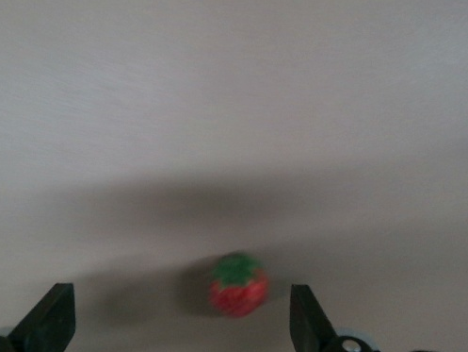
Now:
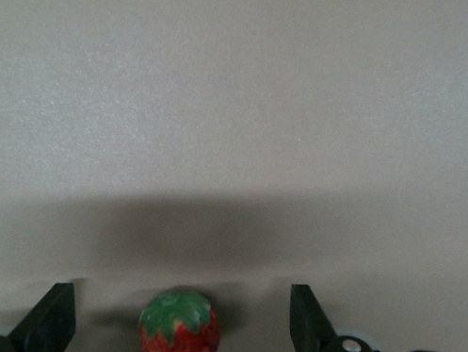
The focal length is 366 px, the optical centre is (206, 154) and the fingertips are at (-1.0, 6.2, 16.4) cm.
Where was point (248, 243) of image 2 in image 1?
[259, 220]
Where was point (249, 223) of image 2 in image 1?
[256, 199]
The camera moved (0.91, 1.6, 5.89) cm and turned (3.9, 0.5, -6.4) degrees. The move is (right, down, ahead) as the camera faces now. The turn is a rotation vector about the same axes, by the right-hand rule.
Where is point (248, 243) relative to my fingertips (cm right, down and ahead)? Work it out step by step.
In image 1: (259, 220)
Lens distortion: small
Corrected for the turn = (259, 220) rotated by (-3.9, -0.5, 6.4) degrees = (247, 251)
Shift in y = 251 - 243 = 8 px, too small to triangulate
Depth ≈ 16.2 cm
Right of the camera = (x - centre x) × depth / focal length = (248 - 206) × 16.2 / 366 = 1.9 cm
Down from the camera = (y - centre y) × depth / focal length = (243 - 154) × 16.2 / 366 = 3.9 cm
From the fingertips = (right, down, depth) - fingertips = (1.9, 3.9, 16.2) - (-1.0, 6.2, 16.4) = (2.9, -2.3, -0.2) cm
Between the fingers? no
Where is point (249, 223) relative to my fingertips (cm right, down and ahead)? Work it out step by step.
In image 1: (256, 199)
Lens distortion: small
Corrected for the turn = (256, 199) rotated by (-3.9, -0.5, 6.4) degrees = (247, 230)
Shift in y = 230 - 223 = 7 px, too small to triangulate
Depth ≈ 16.2 cm
Right of the camera = (x - centre x) × depth / focal length = (249 - 206) × 16.2 / 366 = 1.9 cm
Down from the camera = (y - centre y) × depth / focal length = (223 - 154) × 16.2 / 366 = 3.1 cm
From the fingertips = (right, down, depth) - fingertips = (1.9, 3.1, 16.2) - (-1.0, 6.2, 16.4) = (2.9, -3.1, -0.2) cm
Between the fingers? no
